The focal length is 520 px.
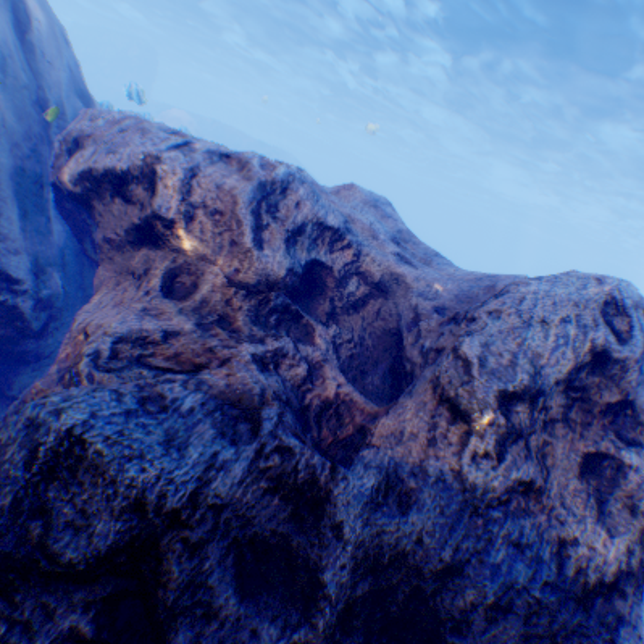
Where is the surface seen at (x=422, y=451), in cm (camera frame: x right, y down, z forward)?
(55, 70, 285)

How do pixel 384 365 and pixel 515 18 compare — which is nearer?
pixel 384 365

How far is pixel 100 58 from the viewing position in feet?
142

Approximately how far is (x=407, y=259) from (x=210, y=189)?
1.91 m

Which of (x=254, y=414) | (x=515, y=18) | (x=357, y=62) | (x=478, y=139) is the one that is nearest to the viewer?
(x=254, y=414)

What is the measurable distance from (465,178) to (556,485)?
59104 mm

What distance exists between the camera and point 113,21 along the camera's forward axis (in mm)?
48295

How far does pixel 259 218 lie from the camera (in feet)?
12.3

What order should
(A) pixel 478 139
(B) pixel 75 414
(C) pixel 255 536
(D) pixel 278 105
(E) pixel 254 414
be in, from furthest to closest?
(D) pixel 278 105
(A) pixel 478 139
(E) pixel 254 414
(C) pixel 255 536
(B) pixel 75 414

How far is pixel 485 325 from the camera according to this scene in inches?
127

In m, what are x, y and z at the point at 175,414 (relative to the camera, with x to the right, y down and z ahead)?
(-0.69, 0.42, 2.48)

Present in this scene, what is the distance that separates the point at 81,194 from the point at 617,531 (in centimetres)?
432

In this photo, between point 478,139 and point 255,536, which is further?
point 478,139

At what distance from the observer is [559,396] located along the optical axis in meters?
3.07

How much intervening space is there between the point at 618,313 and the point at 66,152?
15.2ft

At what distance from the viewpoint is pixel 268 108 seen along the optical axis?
2509 inches

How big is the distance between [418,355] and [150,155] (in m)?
2.40

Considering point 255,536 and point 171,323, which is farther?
point 171,323

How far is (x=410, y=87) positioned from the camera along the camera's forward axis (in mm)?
32209

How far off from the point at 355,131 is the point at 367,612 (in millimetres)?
57423

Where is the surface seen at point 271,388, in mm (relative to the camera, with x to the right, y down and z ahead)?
(-281, 370, 2993)

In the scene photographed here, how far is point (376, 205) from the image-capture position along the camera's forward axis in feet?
18.4

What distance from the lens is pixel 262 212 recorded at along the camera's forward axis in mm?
3783
